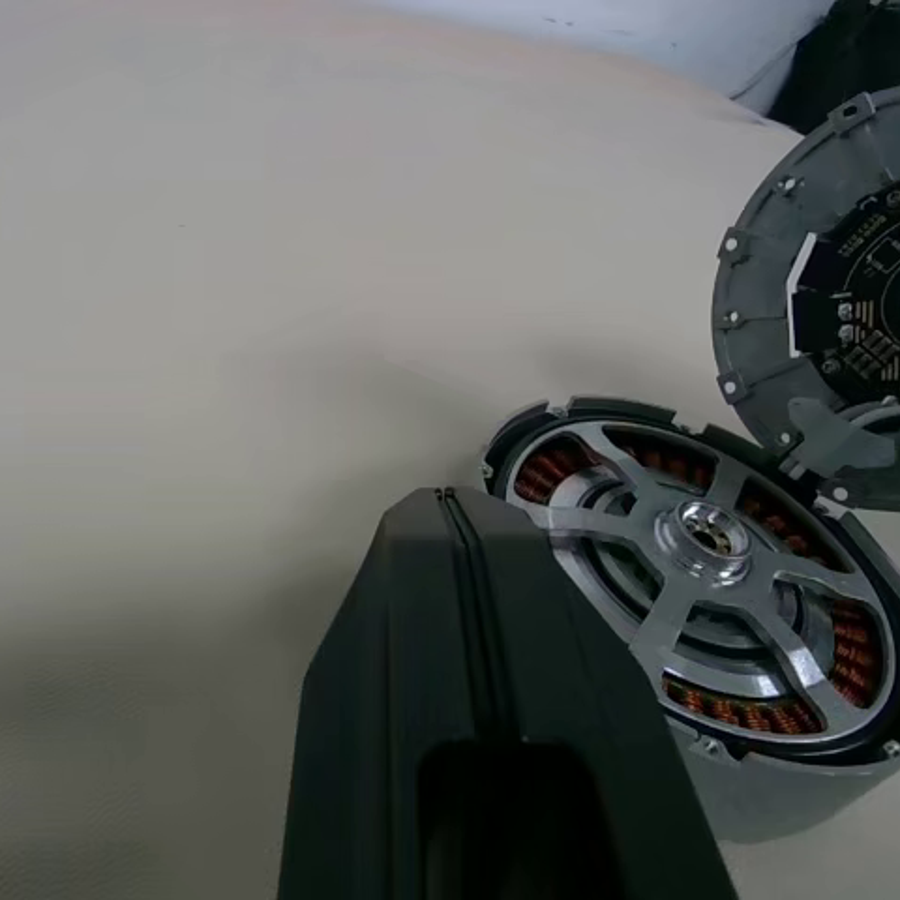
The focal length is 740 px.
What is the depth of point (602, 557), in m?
0.13
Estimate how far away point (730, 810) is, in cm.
11.5
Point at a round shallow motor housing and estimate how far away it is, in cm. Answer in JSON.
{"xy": [769, 623], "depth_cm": 12.4}
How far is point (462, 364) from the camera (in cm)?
21.3
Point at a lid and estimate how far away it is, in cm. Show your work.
Pixel: (848, 295)
Opposite edges: (848, 102), (848, 505)
Size in pixels = 505 - 102 = 403 px
Real size: about 8.3 cm
Depth = focal length * real size / size in pixels = 740 * 8.3 / 403 = 15.2 cm
